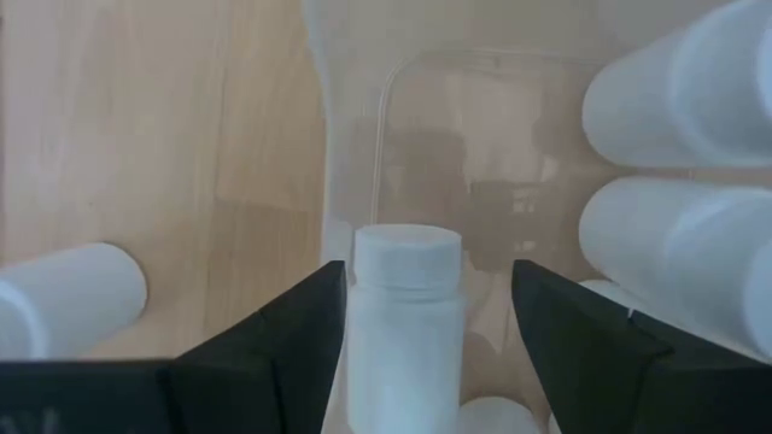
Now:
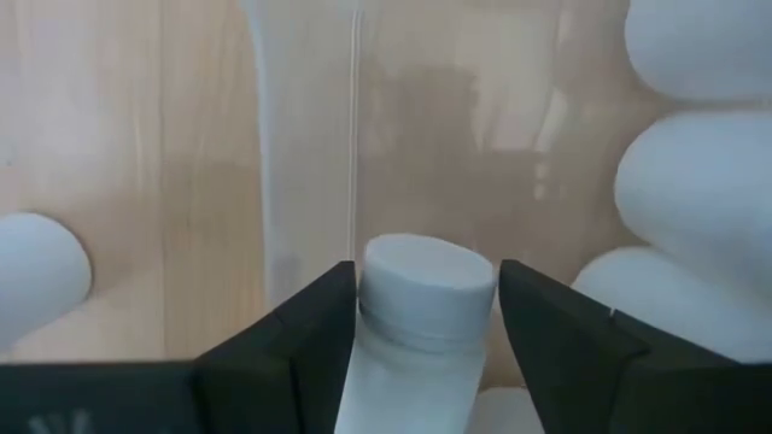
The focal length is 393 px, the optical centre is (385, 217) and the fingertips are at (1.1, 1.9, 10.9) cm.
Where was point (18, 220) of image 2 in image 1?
[92, 248]
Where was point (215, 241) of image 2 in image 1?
[252, 267]
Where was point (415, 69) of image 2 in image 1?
[419, 130]
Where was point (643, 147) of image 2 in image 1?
[601, 199]
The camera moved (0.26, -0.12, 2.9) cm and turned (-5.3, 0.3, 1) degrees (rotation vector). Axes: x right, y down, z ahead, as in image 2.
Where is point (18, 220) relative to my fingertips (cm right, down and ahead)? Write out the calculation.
In image 1: (92, 248)
Lens distortion: small
Without the rotation = (92, 248) rotated by (5.3, -0.3, -1) degrees = (90, 217)
Parallax in x = 90 - 18 = 72 px
Pixels from centre = 90 - 385 = -295 px
Depth = (focal length * move right - pixels from centre * move ahead) / parallax = (393 * 0.26 - (-295) * 2.9) / 72 = (102.18 - (-855.5)) / 72 = 957.68 / 72 = 13.3 cm
Right of the camera ≈ -12.6 cm
Down from the camera ≈ 0.1 cm
From the fingertips = (right, down, depth) - fingertips = (-12.6, 0.1, 13.3) - (1.1, 1.9, 10.9) = (-13.7, -1.8, 2.4) cm
Between the fingers? no
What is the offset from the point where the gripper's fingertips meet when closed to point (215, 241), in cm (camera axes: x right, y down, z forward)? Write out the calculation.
In image 1: (252, 267)
Lens distortion: small
Without the rotation = (252, 267) rotated by (5.3, -0.3, -1) degrees = (251, 233)
Parallax in x = 251 - 215 = 36 px
Pixels from centre = 251 - 385 = -134 px
Depth = (focal length * move right - pixels from centre * move ahead) / parallax = (393 * 0.26 - (-134) * 2.9) / 36 = (102.18 - (-388.6)) / 36 = 490.78 / 36 = 13.6 cm
Right of the camera = (x - centre x) * depth / focal length = (215 - 385) * 13.6 / 393 = -5.9 cm
Down from the camera = (y - centre y) * depth / focal length = (241 - 217) * 13.6 / 393 = 0.8 cm
From the fingertips = (right, down, depth) - fingertips = (-5.9, 0.8, 13.6) - (1.1, 1.9, 10.9) = (-7.0, -1.1, 2.7) cm
Between the fingers? no
